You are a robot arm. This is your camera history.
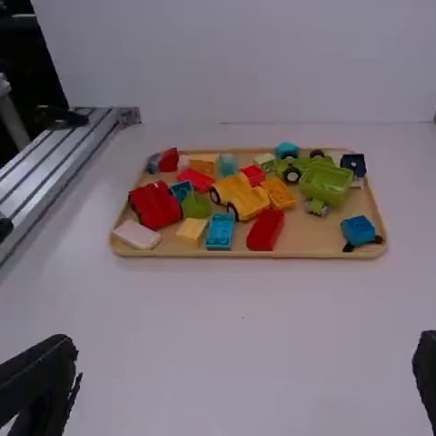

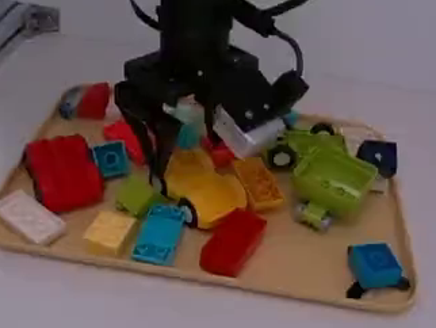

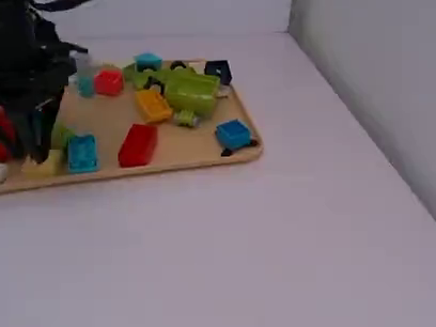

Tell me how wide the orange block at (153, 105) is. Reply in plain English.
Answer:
Approximately 3.9 centimeters.
